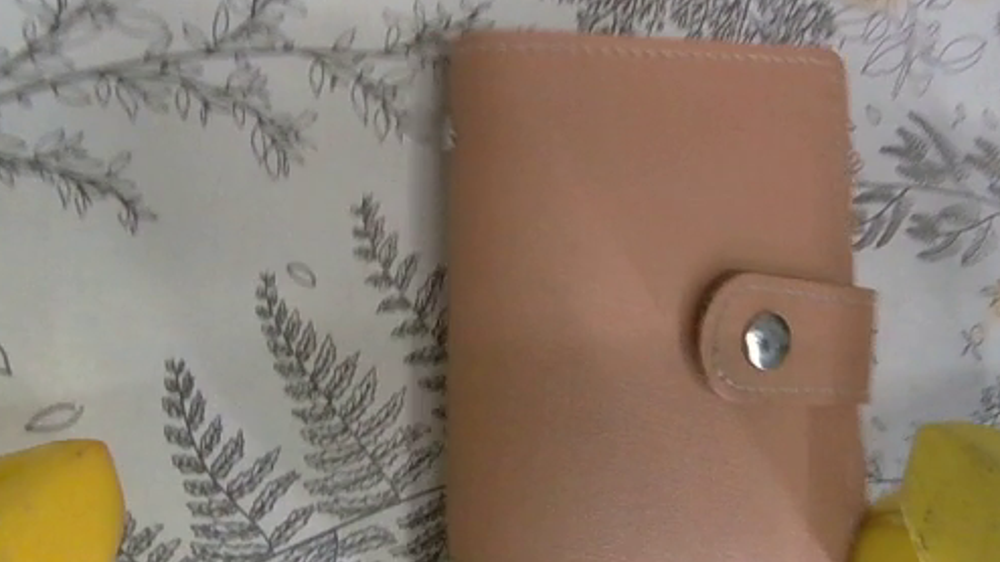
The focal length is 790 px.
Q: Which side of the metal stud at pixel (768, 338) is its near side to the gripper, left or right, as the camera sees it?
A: left
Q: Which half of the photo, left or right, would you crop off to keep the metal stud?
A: left
